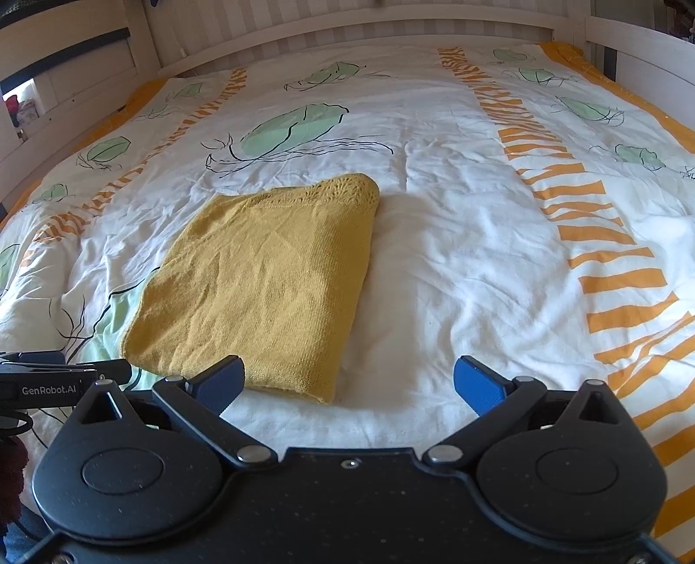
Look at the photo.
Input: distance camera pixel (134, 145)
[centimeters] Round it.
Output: Depth: 71 centimeters.
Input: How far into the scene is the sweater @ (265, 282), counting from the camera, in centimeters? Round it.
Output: 23 centimeters.
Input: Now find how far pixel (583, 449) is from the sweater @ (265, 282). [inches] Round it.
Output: Close to 8 inches.
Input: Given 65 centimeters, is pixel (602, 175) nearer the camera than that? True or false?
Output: true
